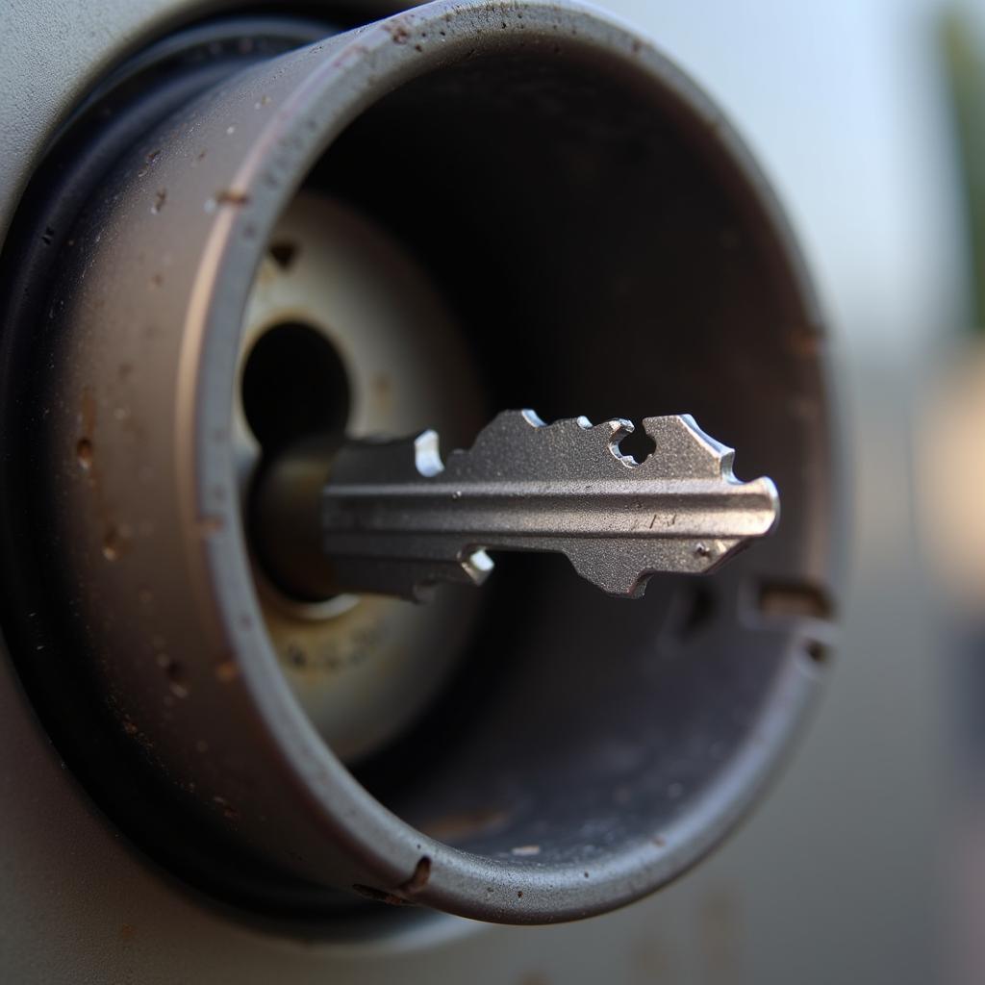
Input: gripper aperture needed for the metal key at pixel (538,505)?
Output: 0.8 centimeters
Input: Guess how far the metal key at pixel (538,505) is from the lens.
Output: 8.9 centimeters
